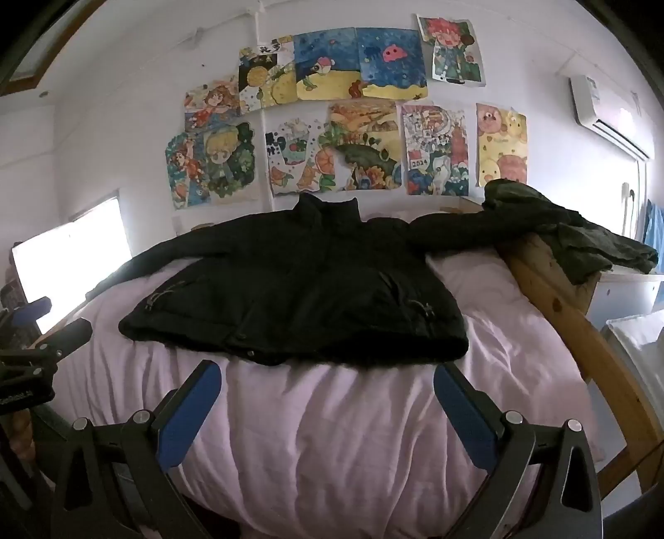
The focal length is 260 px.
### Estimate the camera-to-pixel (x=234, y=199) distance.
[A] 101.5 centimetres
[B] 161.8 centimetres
A

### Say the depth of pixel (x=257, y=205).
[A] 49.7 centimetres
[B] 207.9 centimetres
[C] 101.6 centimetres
C

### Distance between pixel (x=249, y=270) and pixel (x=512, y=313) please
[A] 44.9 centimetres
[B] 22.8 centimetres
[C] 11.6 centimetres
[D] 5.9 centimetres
A

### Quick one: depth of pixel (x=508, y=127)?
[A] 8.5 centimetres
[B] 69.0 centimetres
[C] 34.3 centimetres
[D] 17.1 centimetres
B

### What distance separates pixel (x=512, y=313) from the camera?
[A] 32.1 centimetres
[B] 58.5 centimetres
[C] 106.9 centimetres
A

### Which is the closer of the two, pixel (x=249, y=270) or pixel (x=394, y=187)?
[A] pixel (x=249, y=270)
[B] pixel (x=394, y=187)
A

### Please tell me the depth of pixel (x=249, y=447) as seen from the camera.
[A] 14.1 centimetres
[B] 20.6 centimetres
B

